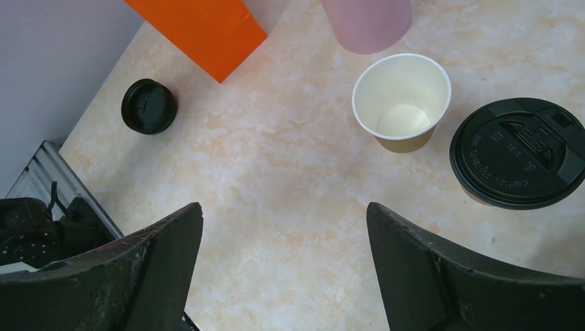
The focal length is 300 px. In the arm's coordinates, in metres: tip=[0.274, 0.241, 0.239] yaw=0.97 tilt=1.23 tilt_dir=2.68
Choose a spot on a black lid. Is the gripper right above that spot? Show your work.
Black lid: pixel (517, 153)
Where the gripper would land: (361, 244)
Gap right in the picture ≈ 0.139 m
Gap up in the picture ≈ 0.054 m
Picture right, in the arm's axes = (cos(yaw), sin(yaw)) = (cos(0.97), sin(0.97)) = (0.565, 0.825)
Picture up, in the arm's axes = (-sin(yaw), cos(yaw)) = (-0.825, 0.565)
Move = gap right · picture right + gap up · picture up = 0.139 · (0.565, 0.825) + 0.054 · (-0.825, 0.565) = (0.034, 0.145) m
Target = tip + move = (0.274, 0.241) + (0.034, 0.145) = (0.308, 0.386) m
Length of the move = √(0.034² + 0.145²) = 0.149 m
Lined up (within 0.02 m)? 0.149 ≥ 0.02, so no
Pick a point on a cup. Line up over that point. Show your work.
Cup: pixel (401, 98)
Where the gripper would land: (361, 244)
Gap right in the picture ≈ 0.064 m
Gap up in the picture ≈ 0.163 m
Picture right, in the arm's axes = (cos(yaw), sin(yaw)) = (cos(0.97), sin(0.97)) = (0.565, 0.825)
Picture up, in the arm's axes = (-sin(yaw), cos(yaw)) = (-0.825, 0.565)
Move = gap right · picture right + gap up · picture up = 0.064 · (0.565, 0.825) + 0.163 · (-0.825, 0.565) = (-0.098, 0.145) m
Target = tip + move = (0.274, 0.241) + (-0.098, 0.145) = (0.176, 0.386) m
Length of the move = √((-0.098)² + 0.145²) = 0.175 m
Lined up before the move (within 0.02 m)? 0.175 ≥ 0.02, so no
